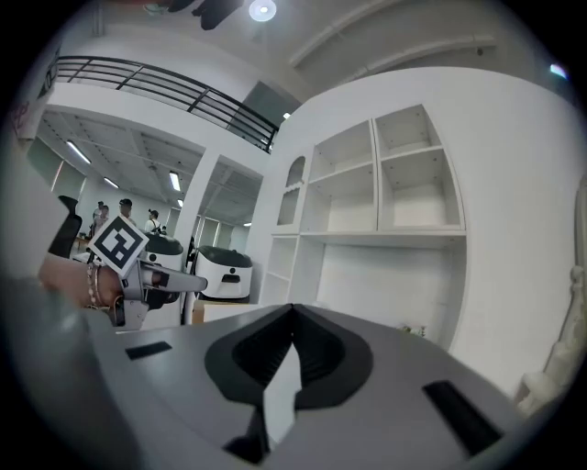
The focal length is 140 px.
Prompt: How far is the spot at [399, 285] from me, looking through this camera? Answer in a sentence.
Response: The camera sees the spot at [399, 285] at a depth of 20.5 inches.

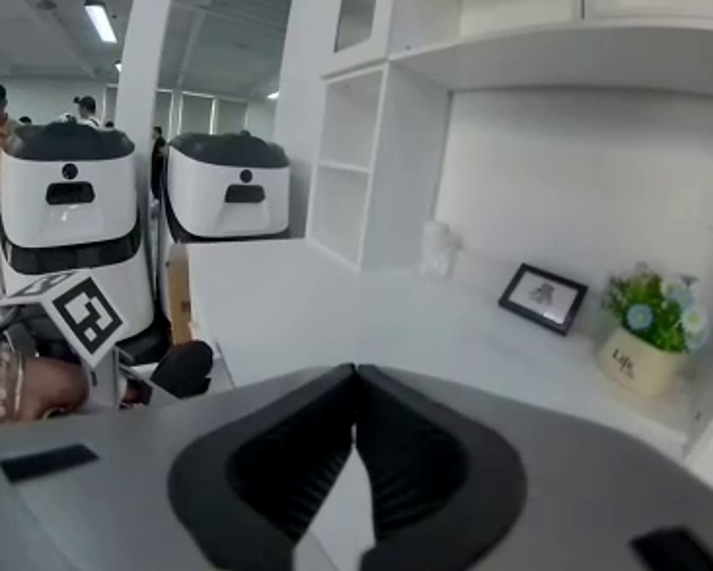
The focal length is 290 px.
Prompt: How far is the spot at [486, 18] from me, looking through this camera? Answer in a sentence.
Response: The camera sees the spot at [486, 18] at a depth of 20.0 inches.

